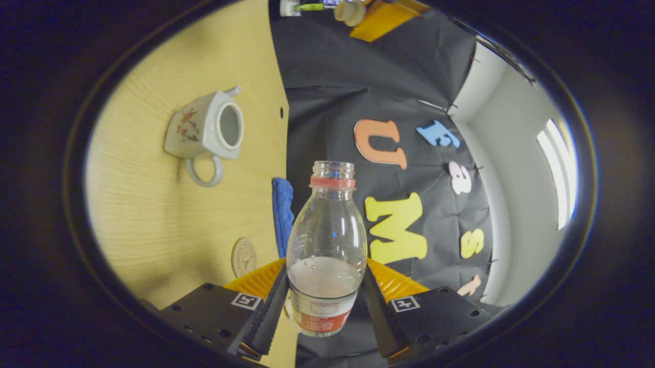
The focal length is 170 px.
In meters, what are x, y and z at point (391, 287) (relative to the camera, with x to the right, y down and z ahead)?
(0.042, 0.076, 0.086)

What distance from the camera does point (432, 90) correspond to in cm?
102.8

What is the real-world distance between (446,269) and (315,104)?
1396mm

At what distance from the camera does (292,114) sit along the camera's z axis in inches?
35.77

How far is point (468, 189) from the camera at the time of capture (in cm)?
86.3

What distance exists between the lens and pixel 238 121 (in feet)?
0.544

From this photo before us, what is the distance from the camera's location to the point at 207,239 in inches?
6.86

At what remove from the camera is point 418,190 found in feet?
2.602

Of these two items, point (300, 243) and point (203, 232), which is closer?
point (300, 243)

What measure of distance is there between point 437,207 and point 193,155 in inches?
39.53

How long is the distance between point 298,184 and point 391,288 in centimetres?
69.4

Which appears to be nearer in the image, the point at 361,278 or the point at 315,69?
the point at 361,278

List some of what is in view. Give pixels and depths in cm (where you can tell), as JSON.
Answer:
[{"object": "coaster", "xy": [244, 257], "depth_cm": 26.2}, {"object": "water bottle", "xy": [326, 255]}, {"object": "teapot lid", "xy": [350, 11]}]

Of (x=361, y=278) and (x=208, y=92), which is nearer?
(x=361, y=278)

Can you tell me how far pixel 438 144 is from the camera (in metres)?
0.984

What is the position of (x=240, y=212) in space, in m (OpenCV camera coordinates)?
(-0.179, 0.056, 0.296)

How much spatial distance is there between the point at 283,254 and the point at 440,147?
122.3 centimetres

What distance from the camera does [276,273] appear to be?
108mm
